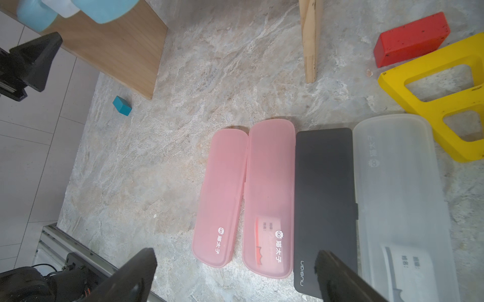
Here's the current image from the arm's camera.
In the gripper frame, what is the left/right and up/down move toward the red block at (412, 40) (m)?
The sideways and vertical offset from the gripper's axis to the red block at (412, 40) is 0.212 m to the right and 0.117 m up.
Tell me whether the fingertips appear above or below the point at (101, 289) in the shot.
In the shot, the fingertips are above the point at (101, 289).
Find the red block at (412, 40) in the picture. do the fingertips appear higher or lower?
The fingertips are lower in the picture.
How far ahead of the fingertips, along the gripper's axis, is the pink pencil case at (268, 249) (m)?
The pink pencil case at (268, 249) is 0.101 m ahead.
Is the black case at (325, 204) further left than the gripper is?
Nope
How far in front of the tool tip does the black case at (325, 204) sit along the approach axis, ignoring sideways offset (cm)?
Approx. 11.0 cm.
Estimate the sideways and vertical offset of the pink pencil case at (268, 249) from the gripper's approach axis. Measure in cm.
To center the pink pencil case at (268, 249) on the tool axis, the gripper moves 4.6 cm to the right and 12.6 cm down.
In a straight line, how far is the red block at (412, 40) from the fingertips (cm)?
30.3 cm.
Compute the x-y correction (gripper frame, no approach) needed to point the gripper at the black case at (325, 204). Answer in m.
To line the gripper up with the black case at (325, 204) in its own frame, it should move 0.116 m to the right and 0.058 m down.
